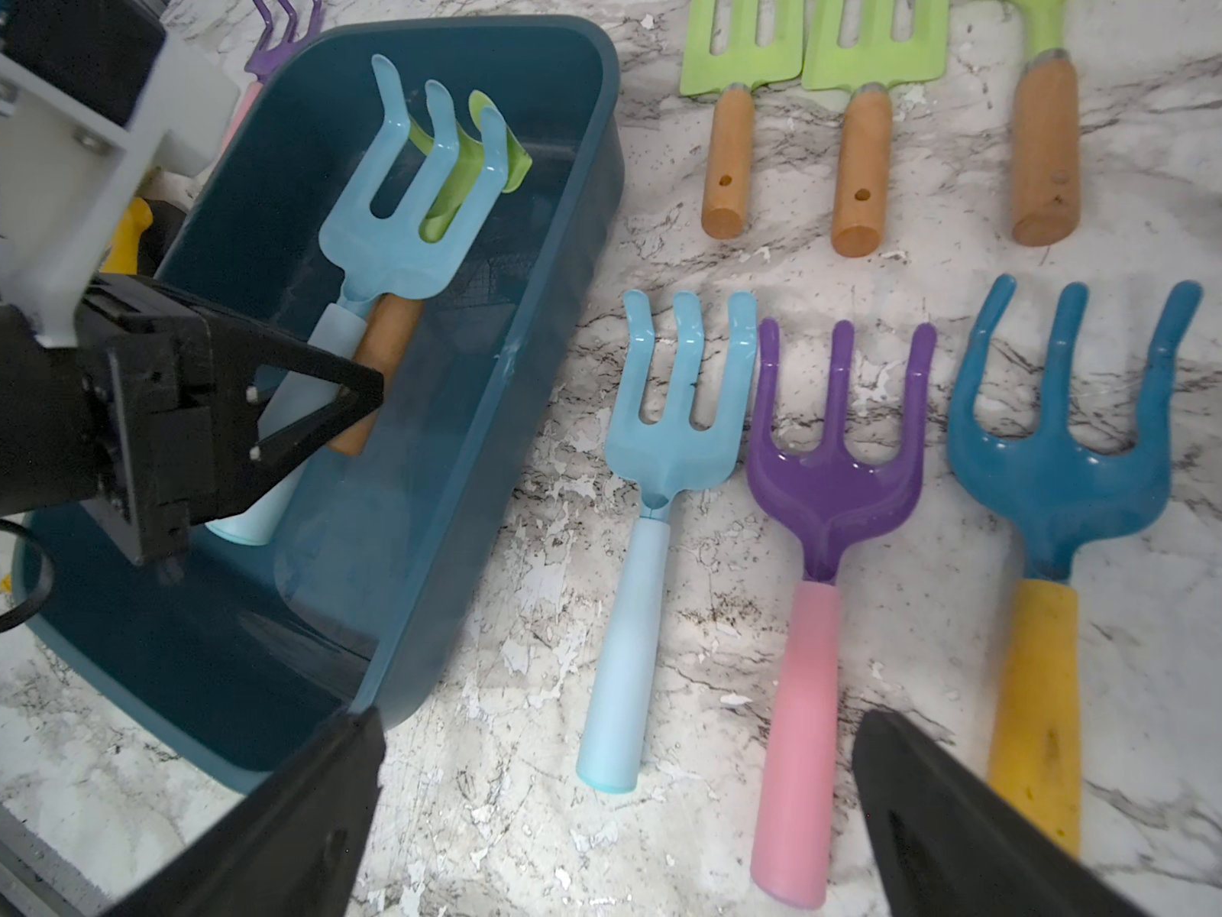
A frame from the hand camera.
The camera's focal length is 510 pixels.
Query: how far the wooden handle seen at (1045, 106) from the light blue hand rake seen at (674, 456)
Give it in mm. Number only.
Result: 217
Query: What's the distance from my viewpoint to the purple fork seen at (842, 501)? Give it in mm. Number only.
Result: 215
Query: how long the wooden handle seen at (1045, 106) in real life
Give it in mm. Number only.
Result: 88
